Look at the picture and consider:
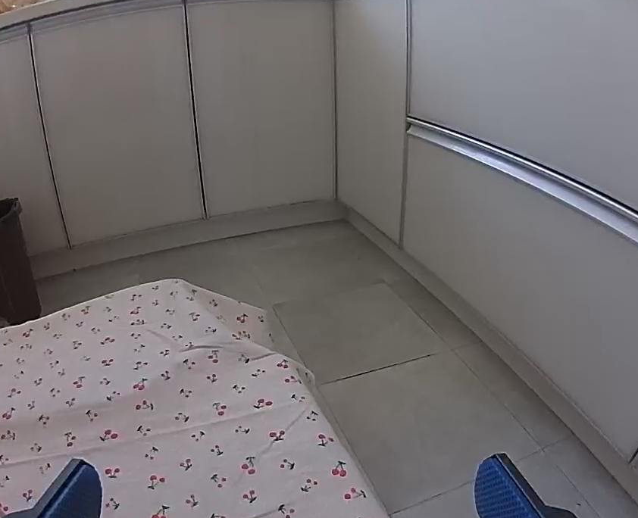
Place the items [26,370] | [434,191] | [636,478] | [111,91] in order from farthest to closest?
[111,91], [434,191], [636,478], [26,370]

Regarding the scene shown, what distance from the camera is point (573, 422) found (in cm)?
68.8

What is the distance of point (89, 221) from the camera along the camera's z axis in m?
1.19

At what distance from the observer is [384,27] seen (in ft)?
3.24

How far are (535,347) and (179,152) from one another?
3.252 feet

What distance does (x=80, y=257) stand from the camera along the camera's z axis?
1.23 metres

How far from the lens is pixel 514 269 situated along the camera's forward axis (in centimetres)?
76.4

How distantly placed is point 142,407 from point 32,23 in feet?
3.46

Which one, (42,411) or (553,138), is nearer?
(42,411)

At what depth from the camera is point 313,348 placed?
3.045 feet

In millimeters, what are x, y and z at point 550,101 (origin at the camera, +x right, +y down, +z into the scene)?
(341, -245, 606)

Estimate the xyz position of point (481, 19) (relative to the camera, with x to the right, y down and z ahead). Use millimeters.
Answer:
(279, -420, 694)

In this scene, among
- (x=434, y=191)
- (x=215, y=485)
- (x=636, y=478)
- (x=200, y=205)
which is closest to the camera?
(x=215, y=485)

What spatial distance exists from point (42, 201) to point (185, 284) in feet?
2.54

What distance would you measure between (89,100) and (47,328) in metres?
0.77

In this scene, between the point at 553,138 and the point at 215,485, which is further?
the point at 553,138

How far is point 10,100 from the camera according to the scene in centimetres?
96.6

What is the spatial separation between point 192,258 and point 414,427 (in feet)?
2.68

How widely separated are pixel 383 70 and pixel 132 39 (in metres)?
0.62

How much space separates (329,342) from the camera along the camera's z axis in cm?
94.6

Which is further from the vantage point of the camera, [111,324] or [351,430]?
[351,430]

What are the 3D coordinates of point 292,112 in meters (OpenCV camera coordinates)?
(-0.069, -0.419, 1.285)

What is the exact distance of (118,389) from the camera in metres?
0.43
